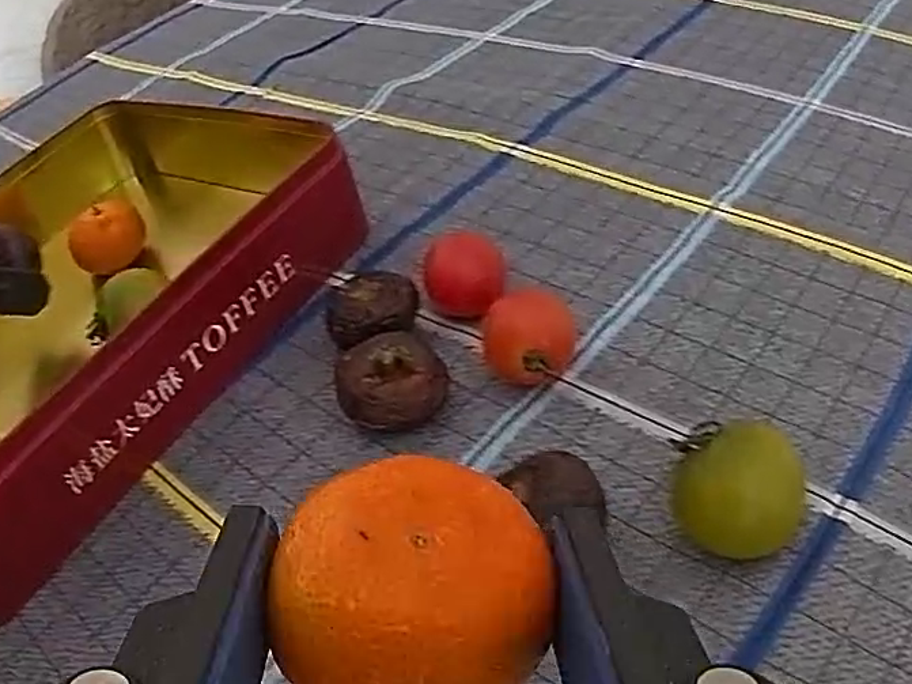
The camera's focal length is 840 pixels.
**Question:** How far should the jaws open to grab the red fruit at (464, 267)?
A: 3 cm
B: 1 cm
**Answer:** A: 3 cm

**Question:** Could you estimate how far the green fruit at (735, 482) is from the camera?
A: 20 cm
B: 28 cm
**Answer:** A: 20 cm

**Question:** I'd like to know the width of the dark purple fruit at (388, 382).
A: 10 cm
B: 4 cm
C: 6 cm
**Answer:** B: 4 cm

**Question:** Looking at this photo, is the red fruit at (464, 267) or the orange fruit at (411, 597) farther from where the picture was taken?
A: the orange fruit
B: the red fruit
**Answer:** B: the red fruit

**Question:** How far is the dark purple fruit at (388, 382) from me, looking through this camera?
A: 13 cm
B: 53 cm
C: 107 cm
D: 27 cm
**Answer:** D: 27 cm

